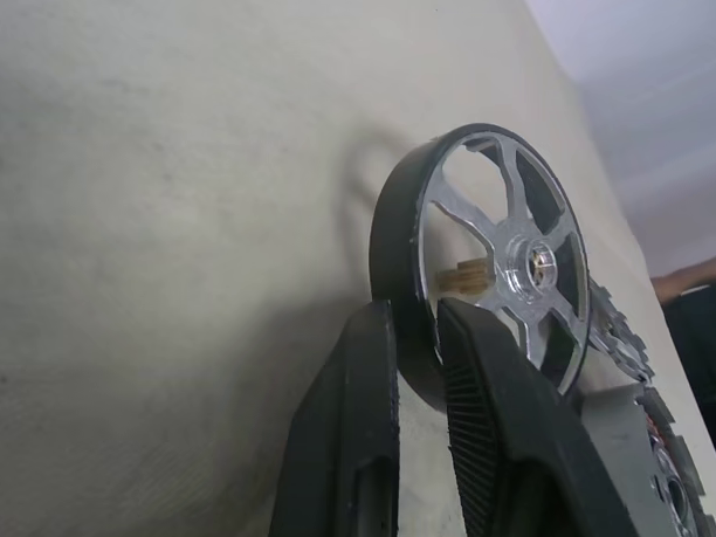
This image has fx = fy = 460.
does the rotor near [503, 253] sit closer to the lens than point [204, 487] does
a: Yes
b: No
b

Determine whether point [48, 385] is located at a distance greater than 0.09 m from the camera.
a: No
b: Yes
a

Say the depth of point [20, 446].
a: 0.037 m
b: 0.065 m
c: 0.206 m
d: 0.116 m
b

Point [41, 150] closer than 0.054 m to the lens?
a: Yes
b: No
b

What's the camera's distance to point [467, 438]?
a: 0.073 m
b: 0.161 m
a

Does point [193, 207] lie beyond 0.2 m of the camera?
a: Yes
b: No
b

